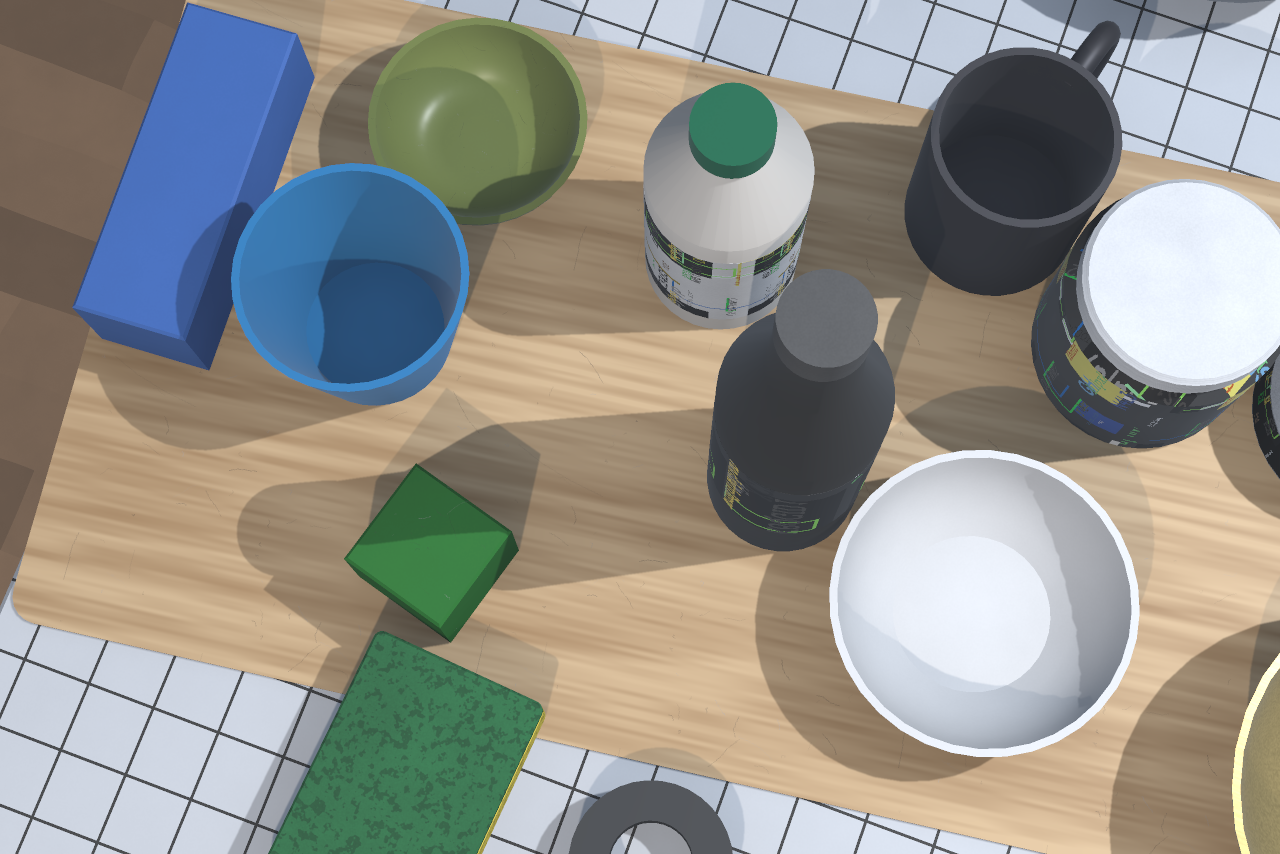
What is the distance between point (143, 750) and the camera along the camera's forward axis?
2.737 feet

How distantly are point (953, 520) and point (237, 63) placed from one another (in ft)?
1.093

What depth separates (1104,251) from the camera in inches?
30.47

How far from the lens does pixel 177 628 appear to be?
0.843m

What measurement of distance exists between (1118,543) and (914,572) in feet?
0.264

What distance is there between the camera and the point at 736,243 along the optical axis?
0.765m

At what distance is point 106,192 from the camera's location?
156.8cm

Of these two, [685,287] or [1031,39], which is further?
[1031,39]

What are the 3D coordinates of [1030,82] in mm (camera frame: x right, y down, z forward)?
(150, -132, 824)

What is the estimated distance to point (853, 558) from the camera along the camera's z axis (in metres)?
0.821

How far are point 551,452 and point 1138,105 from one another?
0.927 feet

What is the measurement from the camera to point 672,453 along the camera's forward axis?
857mm

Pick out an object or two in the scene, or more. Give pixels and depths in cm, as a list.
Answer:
- bottle (725, 205): 75.2 cm

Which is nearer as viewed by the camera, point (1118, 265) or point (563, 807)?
point (1118, 265)

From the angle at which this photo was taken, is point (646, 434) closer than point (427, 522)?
No

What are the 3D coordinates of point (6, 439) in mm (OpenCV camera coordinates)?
(-449, 9, 1527)

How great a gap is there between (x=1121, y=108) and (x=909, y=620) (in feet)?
0.766

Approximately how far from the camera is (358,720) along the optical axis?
80.9 centimetres
